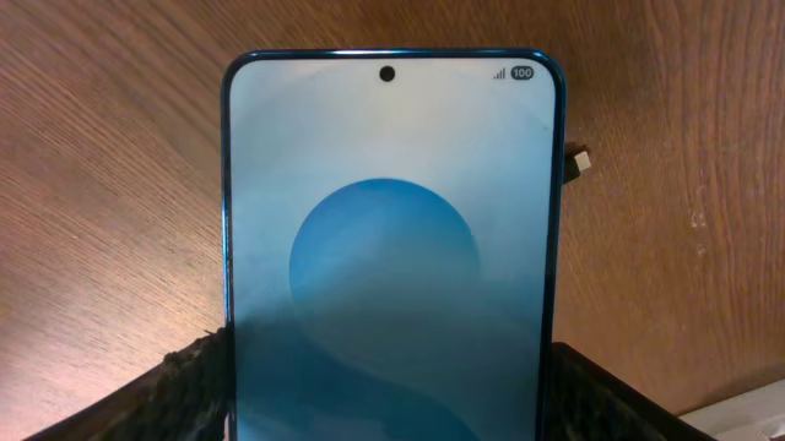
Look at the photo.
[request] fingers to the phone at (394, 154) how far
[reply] About 5.0cm
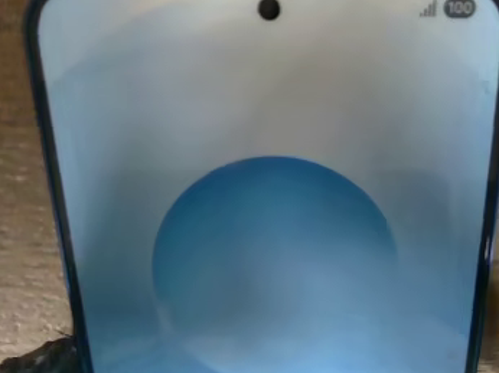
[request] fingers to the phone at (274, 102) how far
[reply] About 5.4cm
